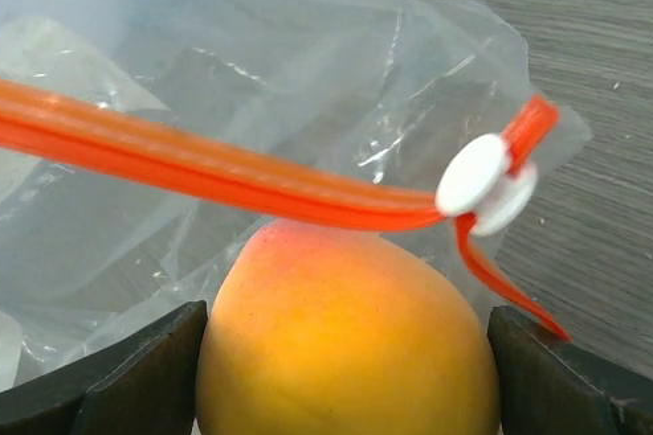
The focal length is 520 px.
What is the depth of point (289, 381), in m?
0.11
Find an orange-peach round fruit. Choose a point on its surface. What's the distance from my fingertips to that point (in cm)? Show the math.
Where the fingertips would meet: at (346, 316), depth ≈ 14.9 cm
Orange-peach round fruit: at (342, 381), depth ≈ 10.5 cm
Ahead = object depth − fingertip depth = 10.5 − 14.9 = -4.4 cm
Right of the fingertips ≈ 0.0 cm
Down from the fingertips ≈ 0.8 cm
Total distance = √(ahead² + right² + down²) = √((-4.4)² + 0.0² + 0.8²) = 4.5 cm
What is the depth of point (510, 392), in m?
0.13
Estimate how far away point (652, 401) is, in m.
0.08
